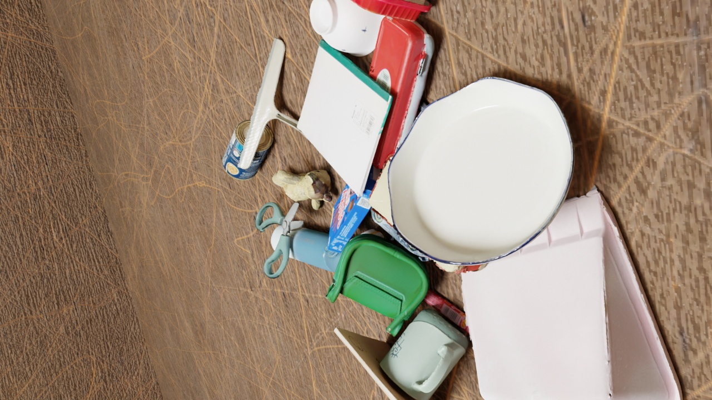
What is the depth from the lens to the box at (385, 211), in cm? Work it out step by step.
Edges: (384, 166), (481, 269)
Actual size across the view: about 17.7 cm
Size in the image = sqrt((481 - 384)^2 + (269 - 166)^2) = 141 px
Focal length: about 510 px
Depth = focal length * actual size / size in the image = 510 * 17.7 / 141 = 64.0 cm
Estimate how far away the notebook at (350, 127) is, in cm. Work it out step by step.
Edges: (321, 41), (359, 196)
Actual size across the view: about 22.9 cm
Size in the image = sqrt((359 - 321)^2 + (196 - 41)^2) = 160 px
Depth = focal length * actual size / size in the image = 510 * 22.9 / 160 = 73.0 cm
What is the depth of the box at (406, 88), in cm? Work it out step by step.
Edges: (411, 20), (376, 168)
Actual size across the view: about 20.0 cm
Size in the image = sqrt((411 - 376)^2 + (168 - 20)^2) = 152 px
Depth = focal length * actual size / size in the image = 510 * 20.0 / 152 = 67.1 cm
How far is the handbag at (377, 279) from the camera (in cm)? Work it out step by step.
Edges: (340, 255), (422, 300)
Actual size across the view: about 13.4 cm
Size in the image = sqrt((422 - 340)^2 + (300 - 255)^2) = 94 px
Depth = focal length * actual size / size in the image = 510 * 13.4 / 94 = 72.7 cm
